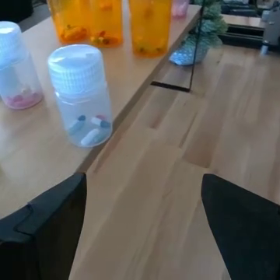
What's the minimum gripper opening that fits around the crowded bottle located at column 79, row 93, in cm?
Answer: 3
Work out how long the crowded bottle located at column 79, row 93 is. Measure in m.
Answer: 0.07
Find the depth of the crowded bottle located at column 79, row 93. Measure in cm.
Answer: 15
